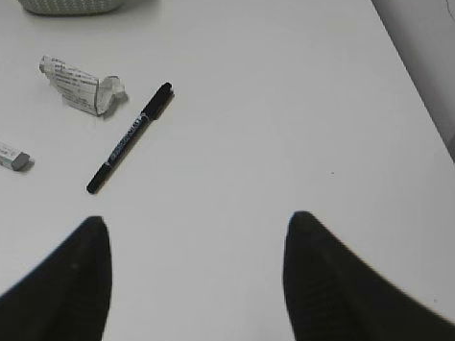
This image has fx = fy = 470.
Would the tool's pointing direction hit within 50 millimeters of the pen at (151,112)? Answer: no
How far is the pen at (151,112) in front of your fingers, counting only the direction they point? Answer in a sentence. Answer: Moving straight along its axis, the tool tip reaches the level of the pen at (151,112) after 316 millimeters.
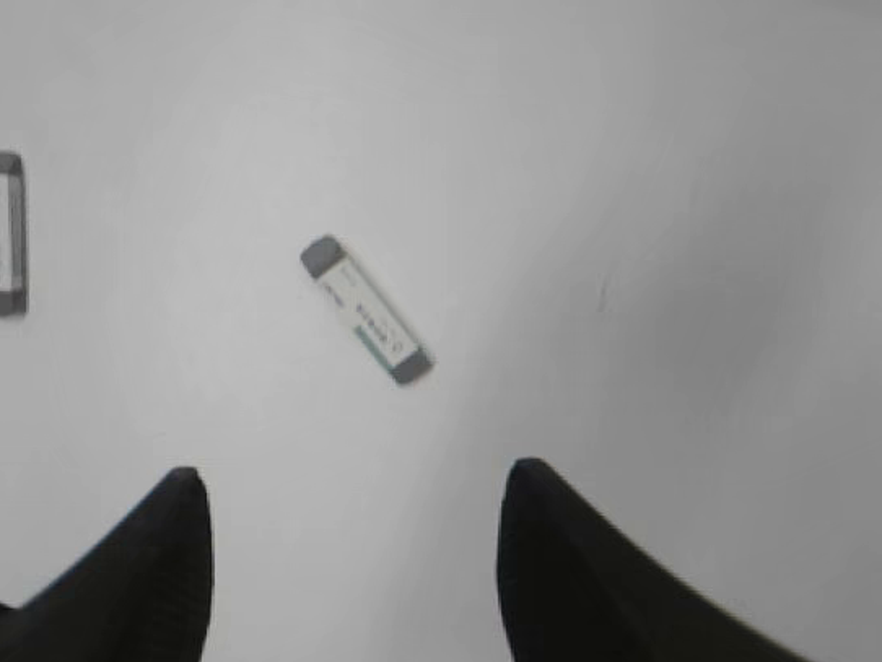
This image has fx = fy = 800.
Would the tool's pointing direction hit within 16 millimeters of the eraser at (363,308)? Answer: no
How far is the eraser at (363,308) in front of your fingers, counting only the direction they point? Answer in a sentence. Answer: Moving straight along its axis, the tool tip reaches the level of the eraser at (363,308) after 176 millimeters.
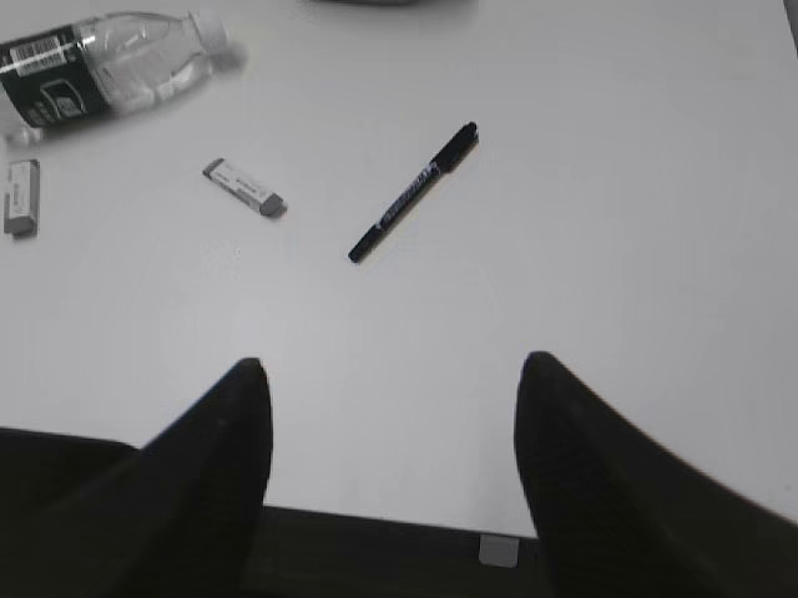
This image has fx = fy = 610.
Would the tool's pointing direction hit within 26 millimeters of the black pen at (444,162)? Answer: no
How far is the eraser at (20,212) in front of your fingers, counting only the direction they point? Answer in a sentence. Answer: Moving straight along its axis, the tool tip reaches the level of the eraser at (20,212) after 283 millimeters.
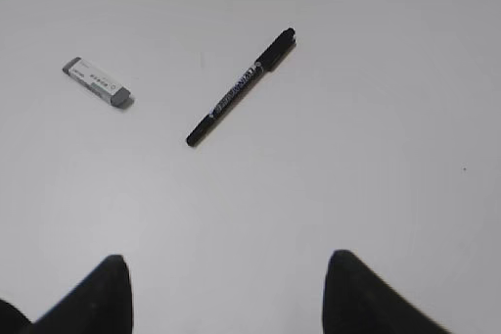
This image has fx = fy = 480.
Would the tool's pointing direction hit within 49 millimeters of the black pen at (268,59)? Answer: yes
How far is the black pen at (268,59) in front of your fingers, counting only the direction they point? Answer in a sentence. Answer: Moving straight along its axis, the tool tip reaches the level of the black pen at (268,59) after 300 millimeters.
